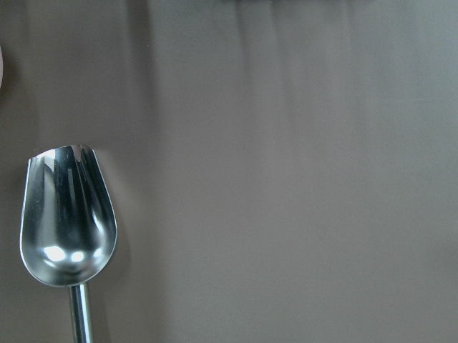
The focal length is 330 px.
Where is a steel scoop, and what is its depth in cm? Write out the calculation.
Pixel: (68, 221)
Opposite edges: (19, 239), (115, 247)
Span in pixels = √((115 − 19)² + (247 − 239)²) = 96 px
Actual span ≈ 9.7 cm
Depth = focal length × actual span / span in pixels = 330 × 9.7 / 96 = 33.3 cm
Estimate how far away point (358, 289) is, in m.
0.382
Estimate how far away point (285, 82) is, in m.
0.382
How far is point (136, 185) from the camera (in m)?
0.376
